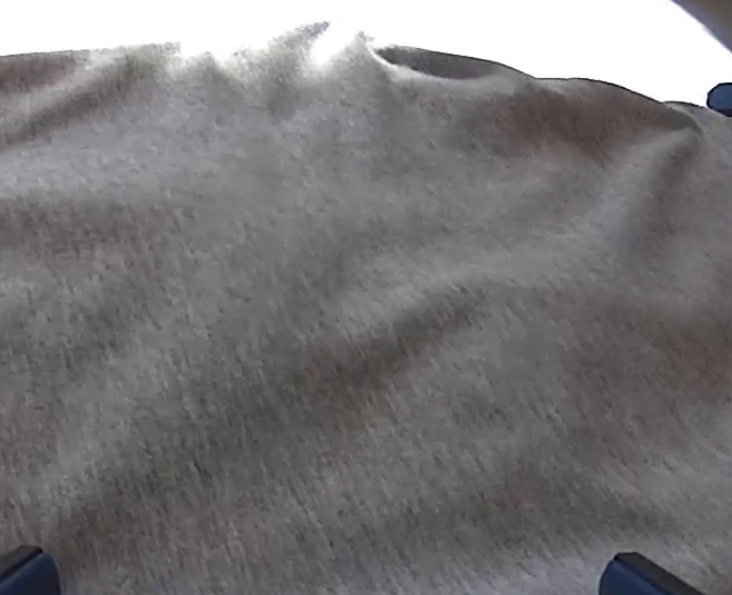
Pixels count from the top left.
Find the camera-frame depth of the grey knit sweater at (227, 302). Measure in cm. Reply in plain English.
Seen from the camera, the grey knit sweater at (227, 302) lies at a depth of 20.1 cm.
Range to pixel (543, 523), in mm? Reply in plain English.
Pixel (543, 523) lies at roughly 171 mm from the camera.
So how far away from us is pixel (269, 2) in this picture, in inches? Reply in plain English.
Measured from the camera, pixel (269, 2) is 14.9 in away.
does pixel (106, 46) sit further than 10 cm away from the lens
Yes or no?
yes
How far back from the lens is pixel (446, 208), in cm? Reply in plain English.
Pixel (446, 208) has a depth from the camera of 26.2 cm.
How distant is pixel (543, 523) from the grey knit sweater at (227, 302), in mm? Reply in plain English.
The Euclidean distance from the grey knit sweater at (227, 302) to pixel (543, 523) measures 91 mm.
